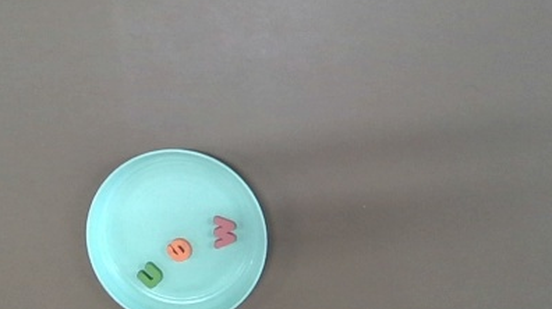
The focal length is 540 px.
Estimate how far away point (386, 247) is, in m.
0.582
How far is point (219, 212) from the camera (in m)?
0.595
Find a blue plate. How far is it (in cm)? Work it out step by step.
Position in the image: (174, 220)
Edge pixels: (87, 238), (266, 238)
Apparent span = 266 - 87 = 179 px
Real span ≈ 19.8 cm
Depth = focal length * real span / apparent span = 540 * 19.8 / 179 = 59.7 cm
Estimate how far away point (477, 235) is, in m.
0.570
